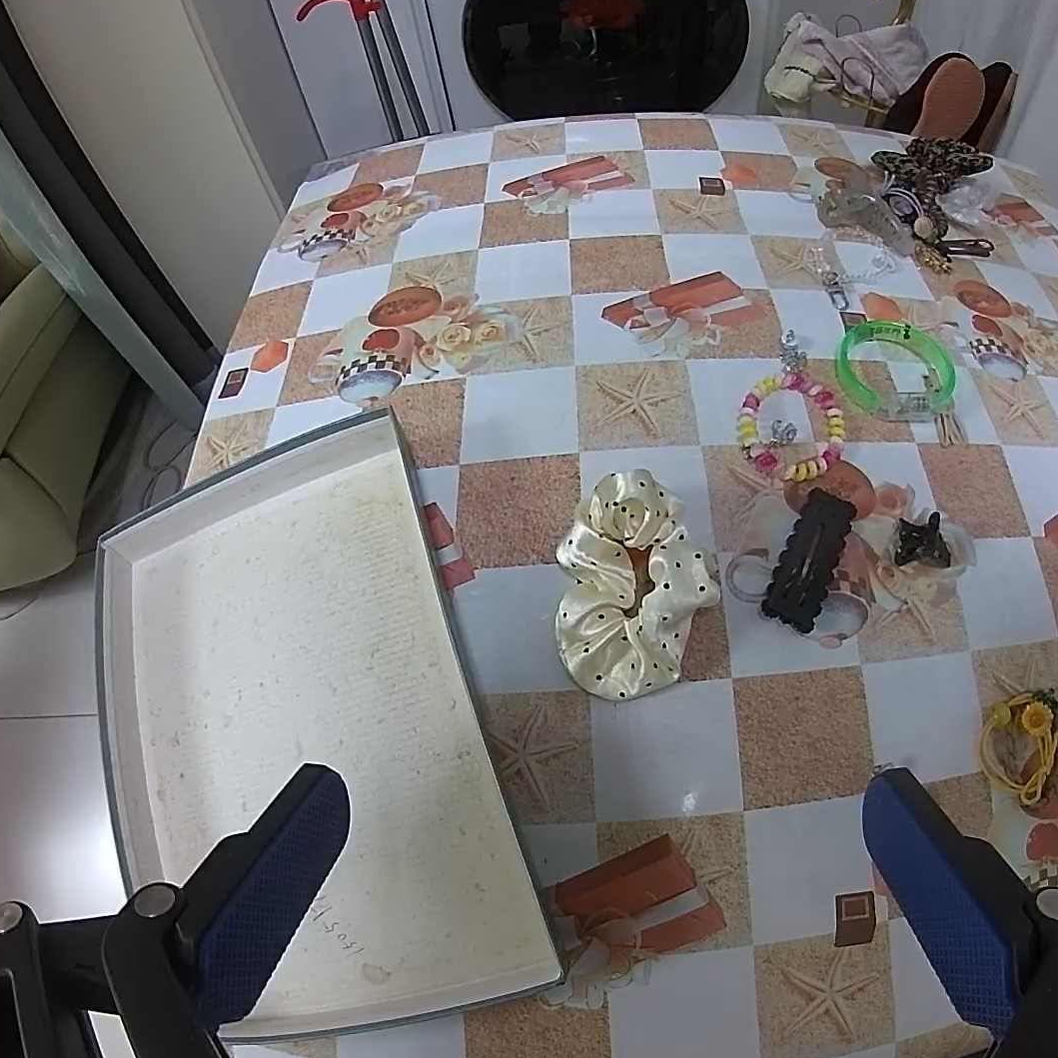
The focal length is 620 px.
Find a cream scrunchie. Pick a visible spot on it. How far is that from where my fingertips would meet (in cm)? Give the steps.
Where the fingertips would meet: pixel (601, 754), depth ≈ 13.1 cm
Cream scrunchie: pixel (631, 590), depth ≈ 27.6 cm
Ahead = object depth − fingertip depth = 27.6 − 13.1 = 14.5 cm
Right of the fingertips ≈ 1.3 cm
Down from the fingertips ≈ -3.6 cm
Straight-line distance = √(ahead² + right² + down²) = √(14.5² + 1.3² + (-3.6)²) = 15.0 cm
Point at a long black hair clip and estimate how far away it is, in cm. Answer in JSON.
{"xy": [808, 562], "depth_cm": 29.4}
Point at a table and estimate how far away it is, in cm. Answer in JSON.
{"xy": [806, 1040], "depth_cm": 21.5}
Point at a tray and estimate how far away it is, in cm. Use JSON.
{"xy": [116, 670], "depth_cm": 26.9}
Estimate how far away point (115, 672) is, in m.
0.267
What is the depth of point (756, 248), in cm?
38.4
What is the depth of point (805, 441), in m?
0.325
